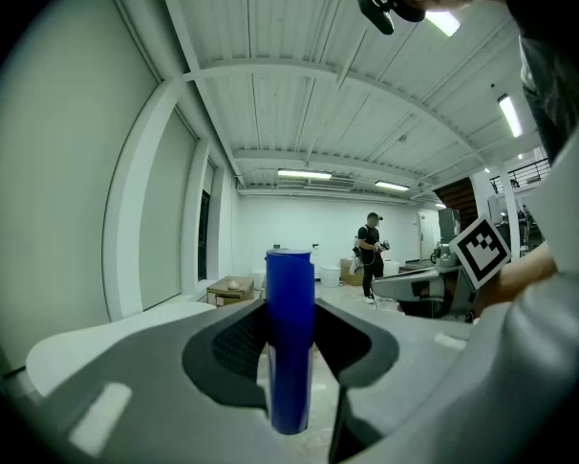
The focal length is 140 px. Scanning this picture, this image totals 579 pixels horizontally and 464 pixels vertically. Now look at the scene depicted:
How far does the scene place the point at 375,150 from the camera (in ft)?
7.63

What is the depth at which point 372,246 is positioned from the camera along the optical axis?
221.6 cm

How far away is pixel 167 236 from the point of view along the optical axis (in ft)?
4.09

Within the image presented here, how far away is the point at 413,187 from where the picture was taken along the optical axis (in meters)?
3.38

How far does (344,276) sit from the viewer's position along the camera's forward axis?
3603mm

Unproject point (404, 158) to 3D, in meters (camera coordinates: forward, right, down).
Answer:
(2.364, 2.435, -1.531)

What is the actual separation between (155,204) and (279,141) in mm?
2090

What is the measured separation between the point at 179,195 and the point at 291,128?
6.152 ft

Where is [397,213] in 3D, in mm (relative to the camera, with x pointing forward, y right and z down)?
(4319, 3764, -609)

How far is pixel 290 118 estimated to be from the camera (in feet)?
5.71

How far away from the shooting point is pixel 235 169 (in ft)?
9.03

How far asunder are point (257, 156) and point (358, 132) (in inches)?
70.80

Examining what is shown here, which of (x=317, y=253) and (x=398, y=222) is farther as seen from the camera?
(x=398, y=222)

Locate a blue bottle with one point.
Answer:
[289,340]

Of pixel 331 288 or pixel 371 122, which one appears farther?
pixel 331 288

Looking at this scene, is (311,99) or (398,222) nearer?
(311,99)

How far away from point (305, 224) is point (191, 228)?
2.88 meters

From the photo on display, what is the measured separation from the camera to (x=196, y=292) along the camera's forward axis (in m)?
1.51
